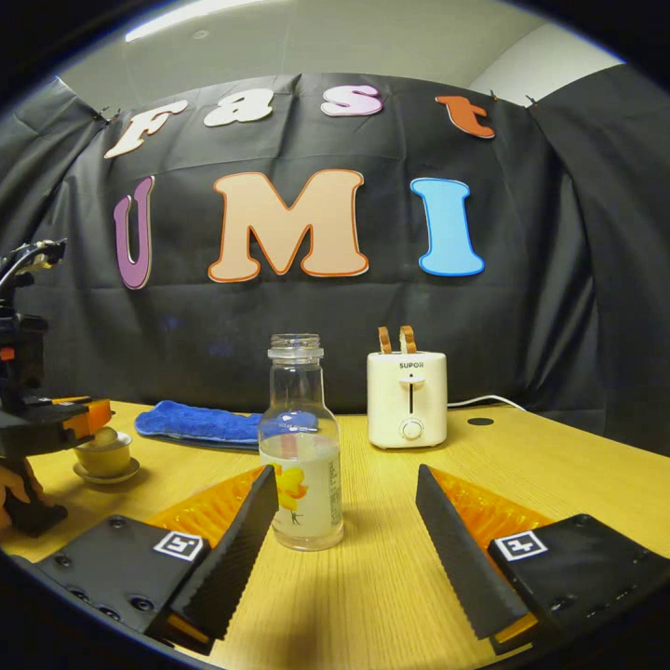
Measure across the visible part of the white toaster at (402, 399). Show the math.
Real size ≈ 12.9 cm
Edge pixels: (368, 399), (447, 399)
Apparent size = 447 − 368 = 79 px
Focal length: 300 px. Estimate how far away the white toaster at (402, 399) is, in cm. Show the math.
Distance = focal length × real size ÷ apparent size = 300 × 12.9 ÷ 79 = 49.0 cm
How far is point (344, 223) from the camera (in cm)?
66.5
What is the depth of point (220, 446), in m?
0.442
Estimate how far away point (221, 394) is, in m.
0.692
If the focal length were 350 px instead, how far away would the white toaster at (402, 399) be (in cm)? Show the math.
Distance = focal length × real size ÷ apparent size = 350 × 12.9 ÷ 79 = 57.2 cm
